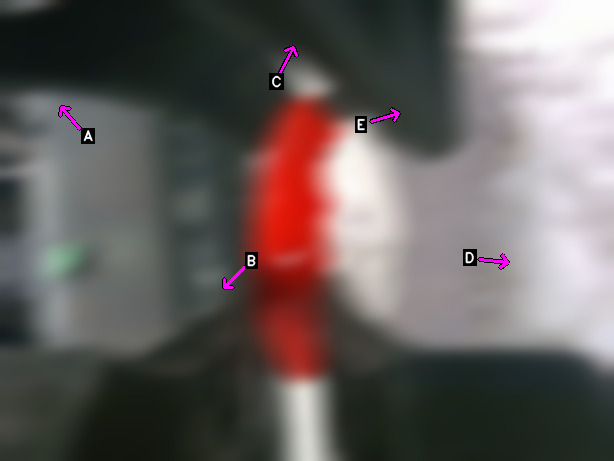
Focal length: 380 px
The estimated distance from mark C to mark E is 3.2 centimetres.
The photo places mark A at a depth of 61.2 centimetres.
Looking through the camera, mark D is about 21.2 centimetres away.
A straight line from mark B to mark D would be 25.6 centimetres long.
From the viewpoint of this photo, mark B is 37.1 centimetres away.
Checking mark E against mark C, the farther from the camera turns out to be mark E.
